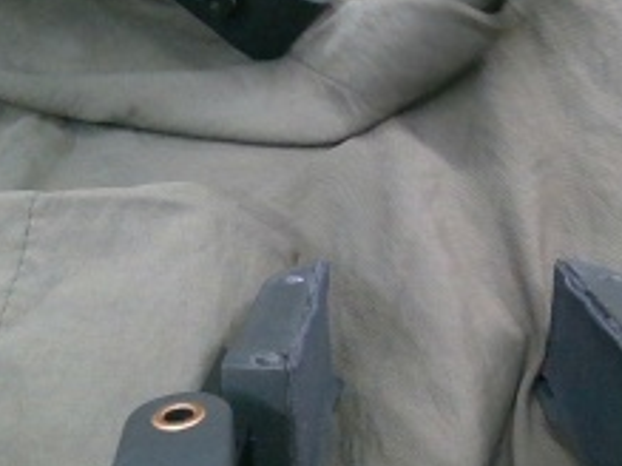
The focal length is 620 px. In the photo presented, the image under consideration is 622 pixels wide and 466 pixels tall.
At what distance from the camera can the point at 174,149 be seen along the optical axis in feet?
0.506

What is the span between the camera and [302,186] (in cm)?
13.4

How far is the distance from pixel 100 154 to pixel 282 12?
0.181 feet

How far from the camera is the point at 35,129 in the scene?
162mm

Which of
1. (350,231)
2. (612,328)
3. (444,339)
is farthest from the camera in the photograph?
(350,231)

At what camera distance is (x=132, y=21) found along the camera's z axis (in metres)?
0.173

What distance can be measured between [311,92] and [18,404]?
0.296ft

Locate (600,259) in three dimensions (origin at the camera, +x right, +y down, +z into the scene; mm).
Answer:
(50, 5, 100)

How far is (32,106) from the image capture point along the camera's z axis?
6.45 inches

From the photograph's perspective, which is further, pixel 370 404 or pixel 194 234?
pixel 194 234

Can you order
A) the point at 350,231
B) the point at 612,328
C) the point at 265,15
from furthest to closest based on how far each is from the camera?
1. the point at 265,15
2. the point at 350,231
3. the point at 612,328

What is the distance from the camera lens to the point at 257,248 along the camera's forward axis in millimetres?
120

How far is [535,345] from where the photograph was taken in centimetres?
9.2

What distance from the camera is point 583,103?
0.423 feet

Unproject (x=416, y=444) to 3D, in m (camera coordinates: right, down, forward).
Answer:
(0.015, 0.030, 0.085)

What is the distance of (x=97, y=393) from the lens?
0.322ft

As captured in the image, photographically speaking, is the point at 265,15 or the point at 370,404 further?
the point at 265,15

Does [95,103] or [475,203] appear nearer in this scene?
[475,203]

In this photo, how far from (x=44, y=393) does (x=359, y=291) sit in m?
0.052

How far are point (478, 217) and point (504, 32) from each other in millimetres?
67

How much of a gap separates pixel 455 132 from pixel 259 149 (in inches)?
1.79

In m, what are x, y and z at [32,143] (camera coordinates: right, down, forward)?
(-0.065, -0.021, 0.159)

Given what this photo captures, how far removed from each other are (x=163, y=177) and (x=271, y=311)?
0.071 meters
